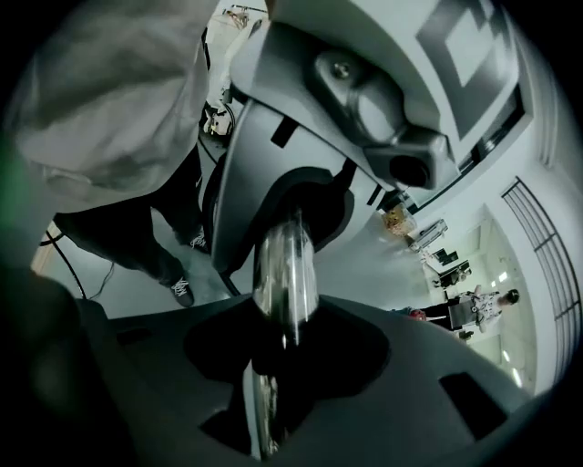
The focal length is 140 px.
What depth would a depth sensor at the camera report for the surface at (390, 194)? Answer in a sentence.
Seen from the camera, the surface at (390, 194) lies at a depth of 8.0ft.
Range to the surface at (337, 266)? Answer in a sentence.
The camera sees the surface at (337, 266) at a depth of 4.4ft.
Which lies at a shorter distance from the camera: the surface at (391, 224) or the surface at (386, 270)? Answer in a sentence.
From the camera's viewpoint, the closer of the surface at (391, 224) and the surface at (386, 270) is the surface at (386, 270).
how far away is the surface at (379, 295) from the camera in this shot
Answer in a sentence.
As far as I can tell, the surface at (379, 295) is 4.7ft from the camera.
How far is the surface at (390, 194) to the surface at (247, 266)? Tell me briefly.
The surface at (390, 194) and the surface at (247, 266) are 10.0ft apart.
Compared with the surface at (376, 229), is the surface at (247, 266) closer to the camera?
Yes.
